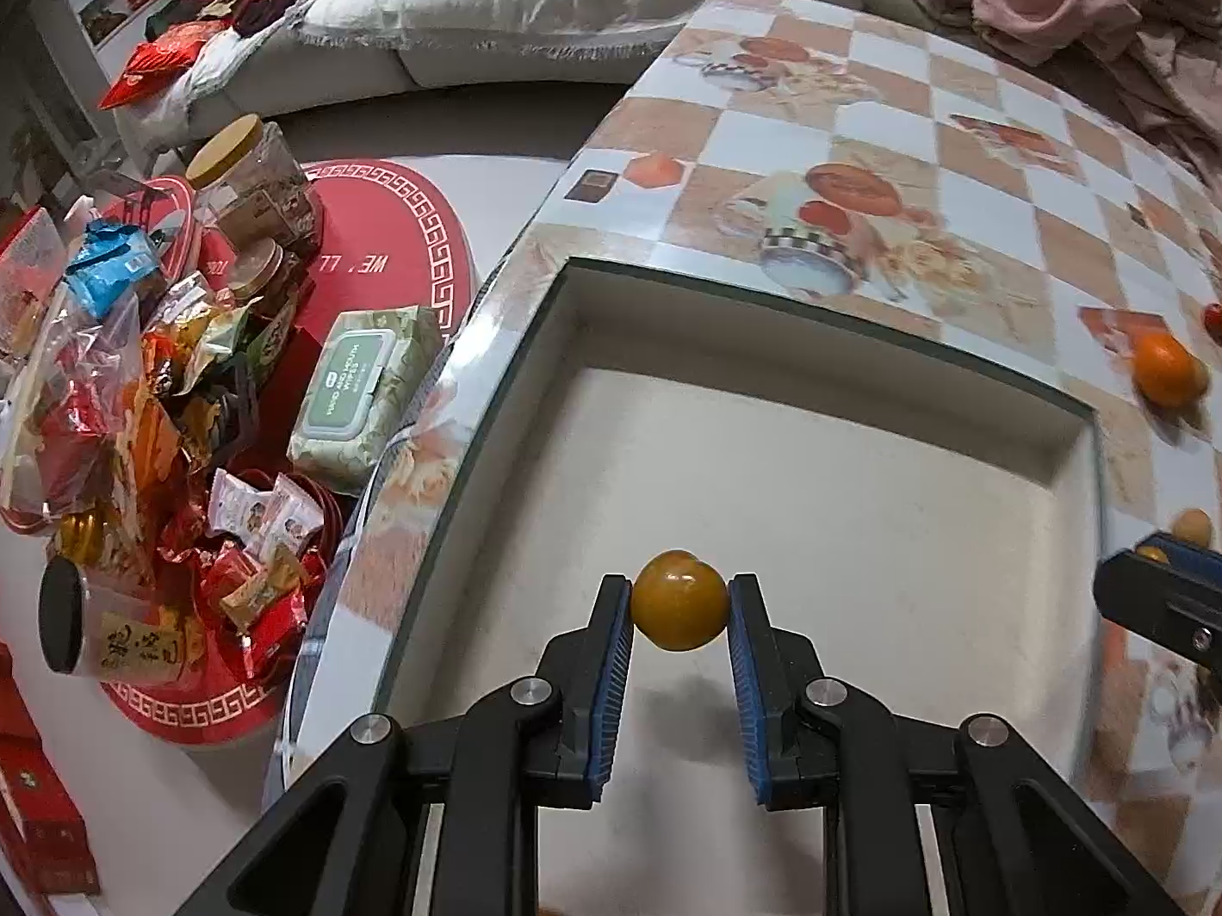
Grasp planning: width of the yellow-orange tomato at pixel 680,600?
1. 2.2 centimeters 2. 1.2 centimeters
1
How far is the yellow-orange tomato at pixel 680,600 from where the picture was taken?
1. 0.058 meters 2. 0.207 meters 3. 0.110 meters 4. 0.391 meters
3
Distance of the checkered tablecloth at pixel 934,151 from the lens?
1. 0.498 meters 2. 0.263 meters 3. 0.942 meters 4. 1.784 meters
2
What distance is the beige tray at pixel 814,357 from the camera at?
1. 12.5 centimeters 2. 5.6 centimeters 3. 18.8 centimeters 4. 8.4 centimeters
3
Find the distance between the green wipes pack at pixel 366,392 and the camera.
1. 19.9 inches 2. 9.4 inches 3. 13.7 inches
3
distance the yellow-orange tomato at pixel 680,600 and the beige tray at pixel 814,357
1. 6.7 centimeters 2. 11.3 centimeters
2
